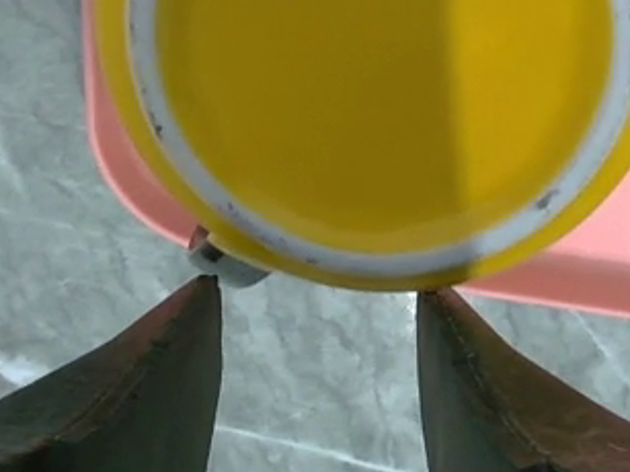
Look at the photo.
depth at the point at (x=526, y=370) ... 10 centimeters
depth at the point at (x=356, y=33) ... 10 centimeters
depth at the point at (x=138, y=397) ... 9 centimeters
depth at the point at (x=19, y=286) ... 25 centimeters
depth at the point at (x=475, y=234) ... 12 centimeters
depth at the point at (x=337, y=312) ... 24 centimeters
